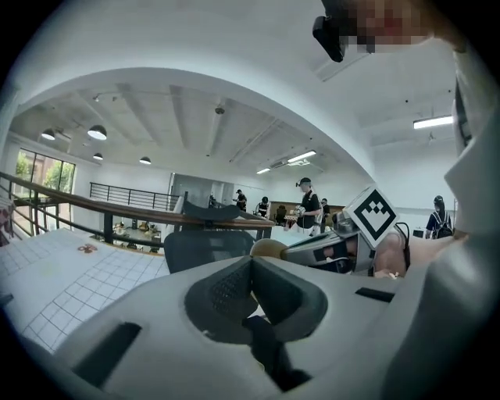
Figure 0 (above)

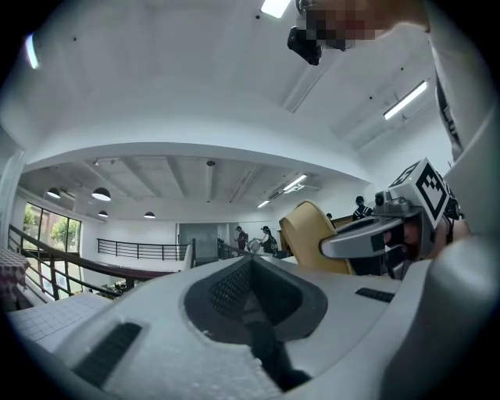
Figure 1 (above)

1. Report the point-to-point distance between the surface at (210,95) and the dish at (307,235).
2.25 m
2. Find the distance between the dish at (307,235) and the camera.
0.15 m
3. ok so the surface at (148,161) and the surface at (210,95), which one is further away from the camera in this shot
the surface at (148,161)
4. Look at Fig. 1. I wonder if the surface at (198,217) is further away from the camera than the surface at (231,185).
yes
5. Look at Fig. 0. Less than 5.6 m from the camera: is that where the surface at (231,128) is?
yes
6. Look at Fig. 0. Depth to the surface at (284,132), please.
3.44 m
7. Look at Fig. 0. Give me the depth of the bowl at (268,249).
0.20 m
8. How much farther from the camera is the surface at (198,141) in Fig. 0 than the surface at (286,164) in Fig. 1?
3.42 m
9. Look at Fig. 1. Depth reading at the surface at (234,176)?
4.70 m
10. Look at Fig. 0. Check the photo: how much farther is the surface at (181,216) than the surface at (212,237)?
0.10 m
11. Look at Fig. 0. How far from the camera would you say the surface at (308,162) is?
3.86 m
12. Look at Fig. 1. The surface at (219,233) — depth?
6.81 m
